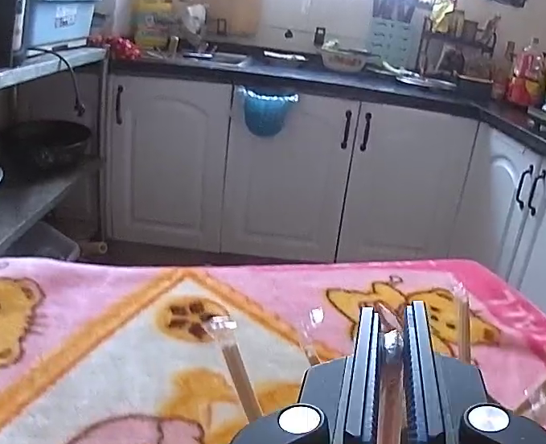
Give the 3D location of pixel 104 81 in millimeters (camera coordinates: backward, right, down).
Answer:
(-1492, -556, -436)

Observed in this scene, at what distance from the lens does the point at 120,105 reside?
1.565 m

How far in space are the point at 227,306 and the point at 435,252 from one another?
1.278 metres

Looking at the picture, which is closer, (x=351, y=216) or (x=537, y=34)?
(x=351, y=216)

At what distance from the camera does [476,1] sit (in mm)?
1860

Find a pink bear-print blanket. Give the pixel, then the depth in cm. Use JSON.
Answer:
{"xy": [77, 380], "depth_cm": 46.2}

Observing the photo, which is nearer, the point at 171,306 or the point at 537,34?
the point at 171,306

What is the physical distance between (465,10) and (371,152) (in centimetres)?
88.8

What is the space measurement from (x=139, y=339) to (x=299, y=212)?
1.187 m

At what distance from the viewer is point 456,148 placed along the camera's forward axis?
157.2 cm

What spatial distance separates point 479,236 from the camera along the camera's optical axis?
148.0 cm

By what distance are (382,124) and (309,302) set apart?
1045 millimetres

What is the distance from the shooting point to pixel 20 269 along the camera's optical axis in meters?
0.606

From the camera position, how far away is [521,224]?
121.9cm

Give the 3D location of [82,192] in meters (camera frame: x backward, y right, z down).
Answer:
(-1.634, -0.668, -0.095)

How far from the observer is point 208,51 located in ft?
5.953

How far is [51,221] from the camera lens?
5.139 ft

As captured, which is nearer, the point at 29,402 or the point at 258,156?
the point at 29,402
